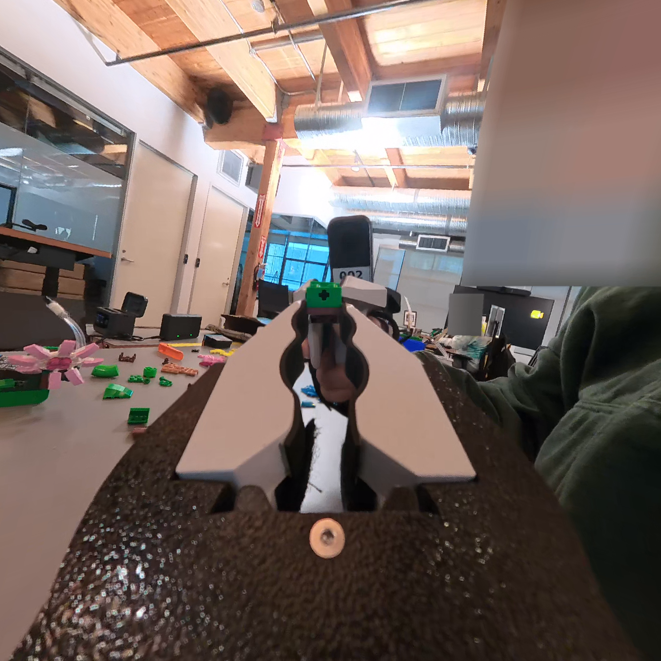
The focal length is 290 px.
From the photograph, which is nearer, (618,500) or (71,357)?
(618,500)

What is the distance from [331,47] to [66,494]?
357.2 cm

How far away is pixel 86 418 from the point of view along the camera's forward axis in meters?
0.263

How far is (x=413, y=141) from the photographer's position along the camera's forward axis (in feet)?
9.373

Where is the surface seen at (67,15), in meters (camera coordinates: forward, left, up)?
(2.836, 2.527, 3.022)

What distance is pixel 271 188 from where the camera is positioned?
13.166ft

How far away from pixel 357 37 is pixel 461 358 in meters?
3.146

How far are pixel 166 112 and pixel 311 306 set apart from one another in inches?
201.39

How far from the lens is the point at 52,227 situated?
123.44 inches

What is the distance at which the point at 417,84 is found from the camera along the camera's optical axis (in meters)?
2.530

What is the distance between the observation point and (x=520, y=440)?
0.288 m

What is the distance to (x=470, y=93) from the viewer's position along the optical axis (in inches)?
98.01

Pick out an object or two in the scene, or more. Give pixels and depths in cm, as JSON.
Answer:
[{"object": "pink flower", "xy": [56, 363], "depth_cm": 25.7}, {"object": "grey table", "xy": [50, 477], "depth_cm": 18.4}, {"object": "green brick", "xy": [323, 296], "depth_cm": 14.0}]

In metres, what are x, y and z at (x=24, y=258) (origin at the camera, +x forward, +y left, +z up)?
(1.315, 1.392, 0.323)

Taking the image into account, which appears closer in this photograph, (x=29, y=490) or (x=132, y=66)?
(x=29, y=490)

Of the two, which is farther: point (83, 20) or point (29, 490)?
point (83, 20)

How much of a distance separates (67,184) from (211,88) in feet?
7.441

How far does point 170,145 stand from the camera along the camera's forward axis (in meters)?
3.976
